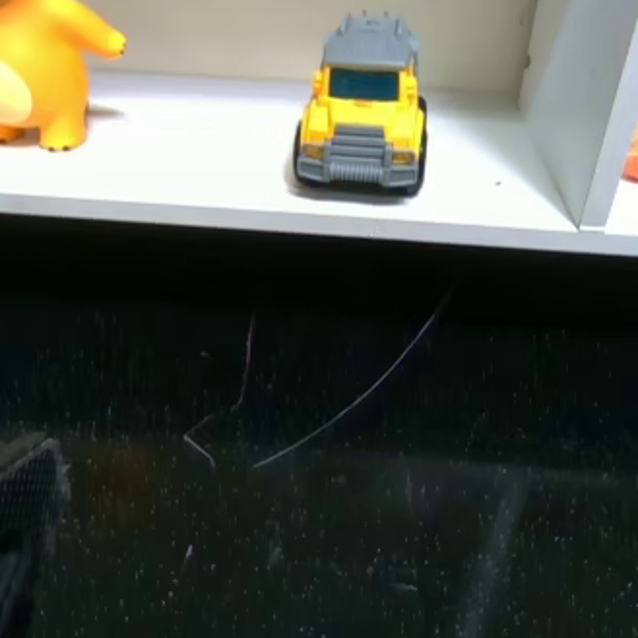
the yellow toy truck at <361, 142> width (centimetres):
5.3
